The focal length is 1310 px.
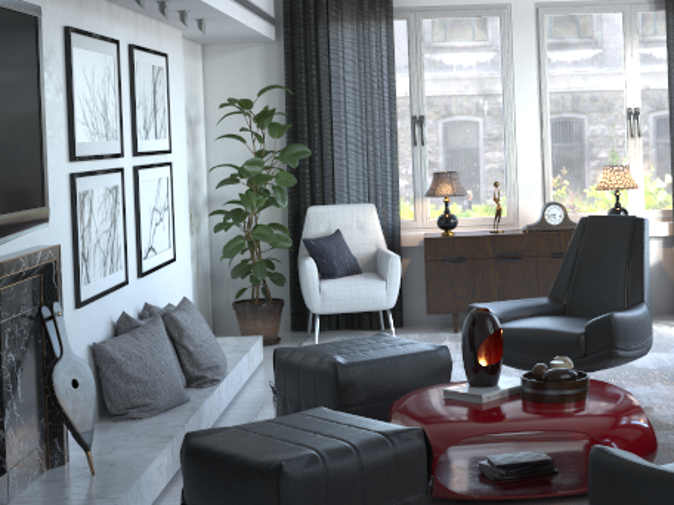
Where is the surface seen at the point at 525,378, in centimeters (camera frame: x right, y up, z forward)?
(66, -45, 463)

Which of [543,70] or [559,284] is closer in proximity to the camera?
[559,284]

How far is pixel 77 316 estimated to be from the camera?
5261mm

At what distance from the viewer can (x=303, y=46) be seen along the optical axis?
8417 mm

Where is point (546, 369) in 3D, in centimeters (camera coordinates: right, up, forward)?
(74, -42, 466)

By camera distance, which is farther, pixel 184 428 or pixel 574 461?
pixel 184 428

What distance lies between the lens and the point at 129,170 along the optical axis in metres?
6.14

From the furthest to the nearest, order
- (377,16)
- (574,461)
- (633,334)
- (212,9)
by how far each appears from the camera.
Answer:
1. (377,16)
2. (212,9)
3. (633,334)
4. (574,461)

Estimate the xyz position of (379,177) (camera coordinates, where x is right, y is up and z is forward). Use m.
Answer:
(0.27, 0.48, 8.50)

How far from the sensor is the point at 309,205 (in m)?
8.49

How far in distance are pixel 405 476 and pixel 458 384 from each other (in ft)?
3.58

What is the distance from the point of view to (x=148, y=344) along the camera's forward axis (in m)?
5.61

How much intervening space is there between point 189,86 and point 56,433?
3.82 metres

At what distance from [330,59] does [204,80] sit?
2.77ft

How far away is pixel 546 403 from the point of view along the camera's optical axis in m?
4.56

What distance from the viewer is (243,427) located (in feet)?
13.7

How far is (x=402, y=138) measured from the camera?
858cm

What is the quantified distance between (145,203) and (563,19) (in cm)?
340

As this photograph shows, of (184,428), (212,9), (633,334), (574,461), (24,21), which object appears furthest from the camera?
(212,9)

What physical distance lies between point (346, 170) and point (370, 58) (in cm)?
74

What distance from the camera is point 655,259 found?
850 cm

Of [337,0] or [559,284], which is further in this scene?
[337,0]

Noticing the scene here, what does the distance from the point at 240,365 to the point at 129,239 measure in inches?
38.6
